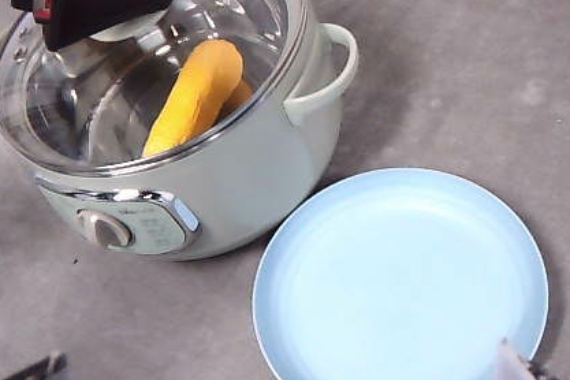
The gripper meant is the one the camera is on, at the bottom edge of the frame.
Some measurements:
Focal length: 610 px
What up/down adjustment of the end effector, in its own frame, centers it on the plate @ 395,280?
10.8cm down.
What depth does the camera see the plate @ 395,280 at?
About 44.3cm.
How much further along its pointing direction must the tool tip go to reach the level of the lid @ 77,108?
About 39.3cm.
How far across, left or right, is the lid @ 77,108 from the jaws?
17.1cm left.
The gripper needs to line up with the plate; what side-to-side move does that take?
7.7cm right.
